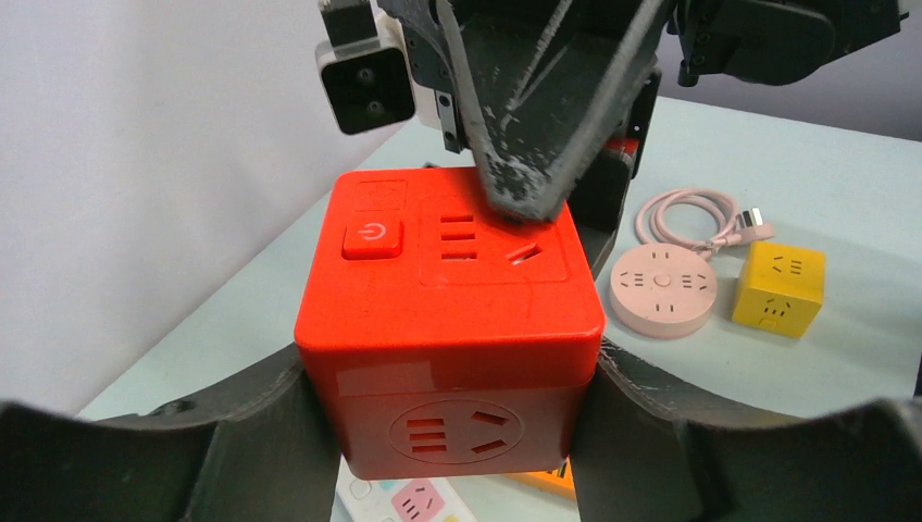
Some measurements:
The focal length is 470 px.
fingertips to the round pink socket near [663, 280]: 37.8cm
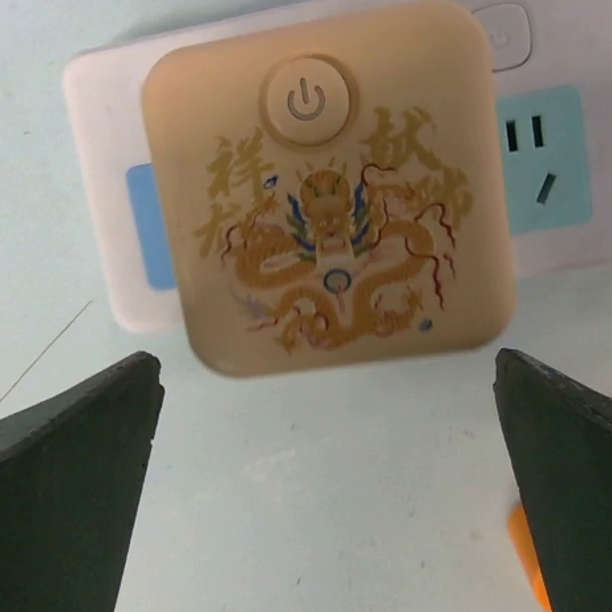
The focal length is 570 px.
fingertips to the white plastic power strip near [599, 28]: 10.5cm
